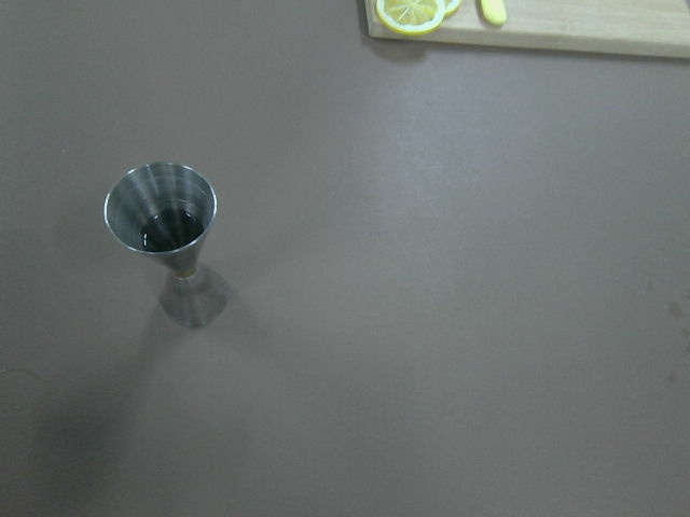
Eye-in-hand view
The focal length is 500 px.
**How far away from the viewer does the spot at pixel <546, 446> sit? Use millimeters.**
319 mm

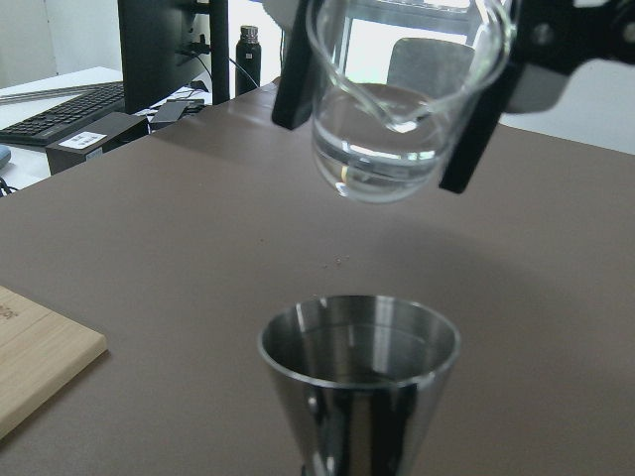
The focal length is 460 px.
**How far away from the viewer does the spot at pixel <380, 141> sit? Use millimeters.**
124 mm

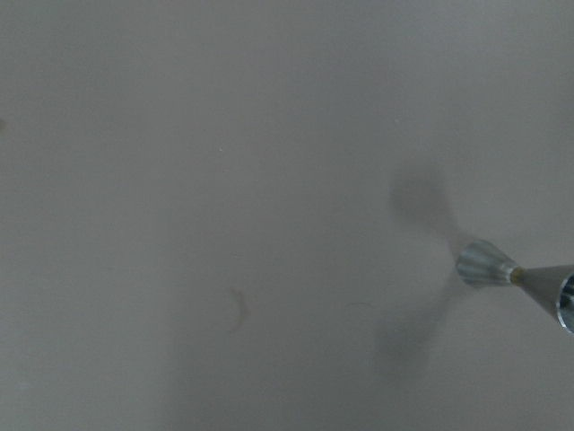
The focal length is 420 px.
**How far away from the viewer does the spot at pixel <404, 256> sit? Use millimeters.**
355 mm

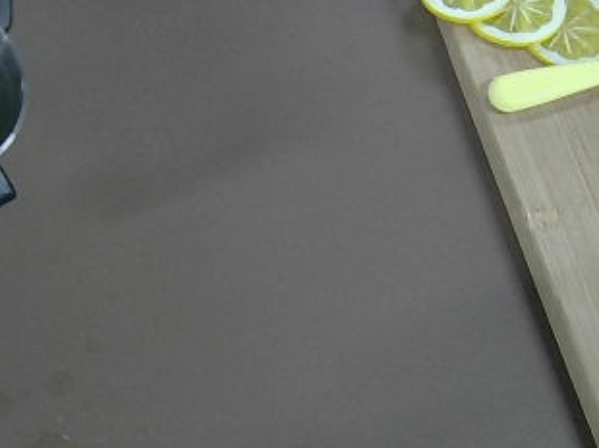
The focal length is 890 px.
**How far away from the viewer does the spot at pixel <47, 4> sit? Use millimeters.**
527 mm

